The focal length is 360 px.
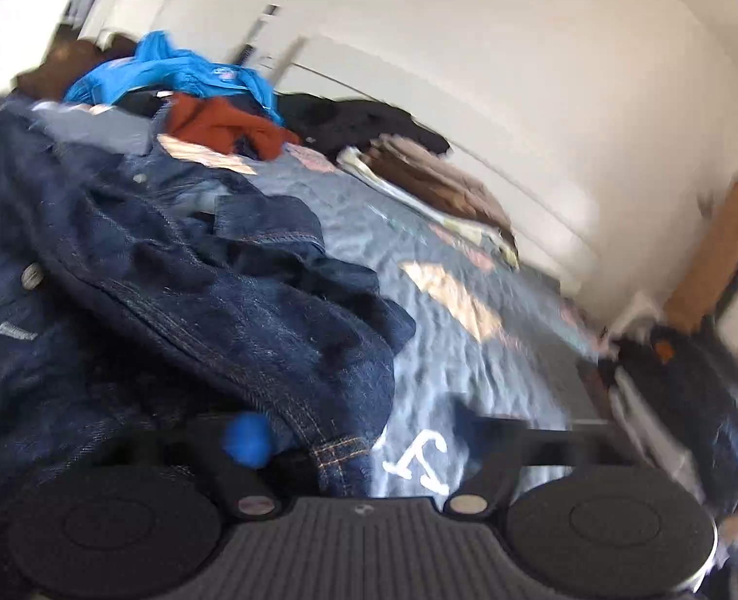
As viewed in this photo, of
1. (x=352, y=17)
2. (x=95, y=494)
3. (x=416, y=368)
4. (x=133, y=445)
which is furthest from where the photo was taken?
(x=352, y=17)

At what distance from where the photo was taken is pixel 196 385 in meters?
0.137

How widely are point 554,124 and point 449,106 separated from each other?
502mm

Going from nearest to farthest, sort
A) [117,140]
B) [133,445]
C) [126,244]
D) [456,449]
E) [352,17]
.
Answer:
[133,445] < [126,244] < [456,449] < [117,140] < [352,17]

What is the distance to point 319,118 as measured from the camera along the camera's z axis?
107.6 centimetres

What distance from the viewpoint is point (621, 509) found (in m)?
0.045

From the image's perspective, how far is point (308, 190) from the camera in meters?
0.694

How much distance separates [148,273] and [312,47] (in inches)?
65.09

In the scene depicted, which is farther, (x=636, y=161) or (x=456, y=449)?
(x=636, y=161)

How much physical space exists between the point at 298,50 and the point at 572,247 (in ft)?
5.167

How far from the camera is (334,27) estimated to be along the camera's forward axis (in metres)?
1.355

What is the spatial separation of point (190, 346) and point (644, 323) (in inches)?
67.22

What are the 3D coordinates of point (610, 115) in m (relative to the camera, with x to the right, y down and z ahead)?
(1.149, -0.888, 1.276)

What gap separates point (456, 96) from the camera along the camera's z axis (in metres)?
1.389

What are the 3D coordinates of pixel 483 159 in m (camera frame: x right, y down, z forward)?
(0.485, -0.595, 1.403)

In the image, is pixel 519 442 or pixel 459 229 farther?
pixel 459 229

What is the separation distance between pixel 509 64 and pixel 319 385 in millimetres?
1728

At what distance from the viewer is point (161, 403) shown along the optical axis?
137mm

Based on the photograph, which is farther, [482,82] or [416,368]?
[482,82]

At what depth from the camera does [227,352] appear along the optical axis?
0.135m

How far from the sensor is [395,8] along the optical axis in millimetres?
1285

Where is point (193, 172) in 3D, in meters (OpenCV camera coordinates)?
(-0.191, -0.142, 0.349)

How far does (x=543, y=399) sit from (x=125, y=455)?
467 mm
